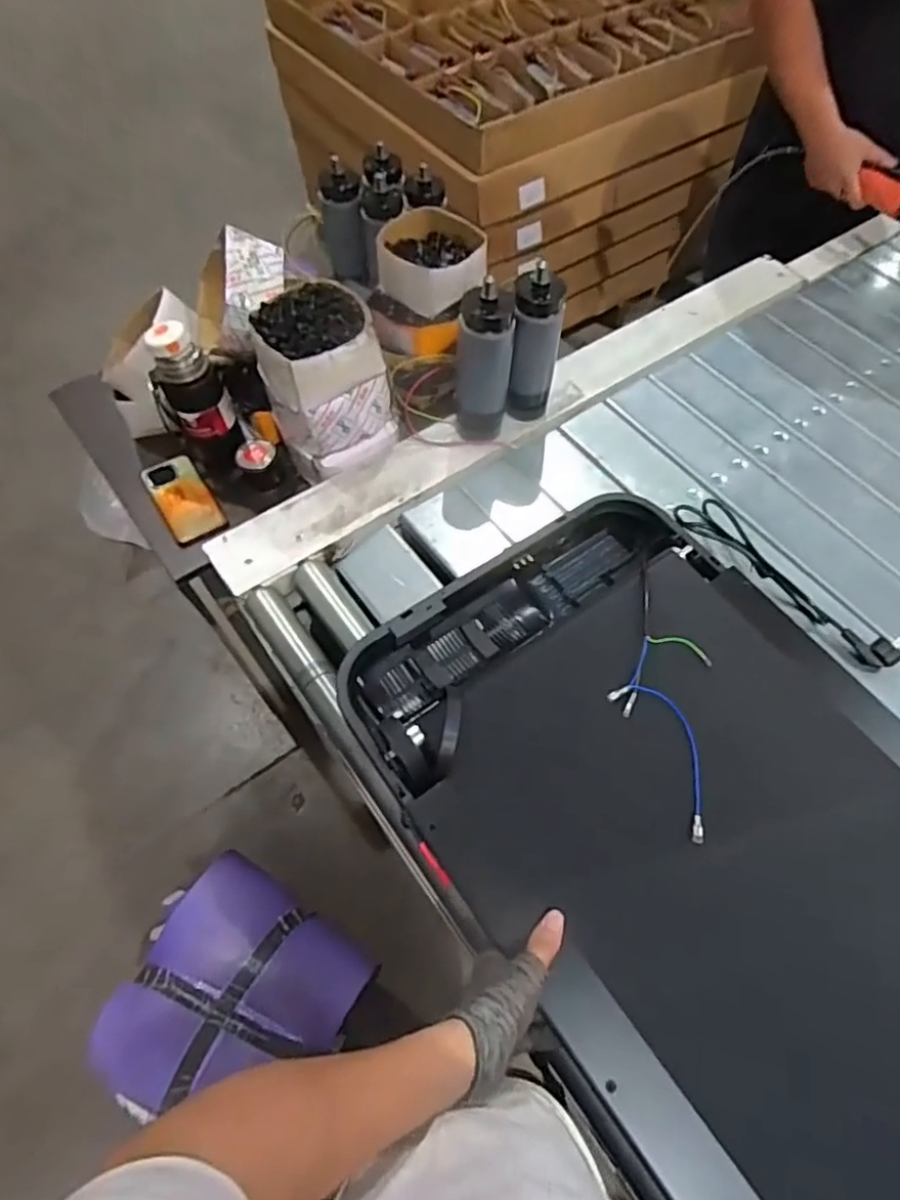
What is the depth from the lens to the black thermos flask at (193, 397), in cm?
89.9
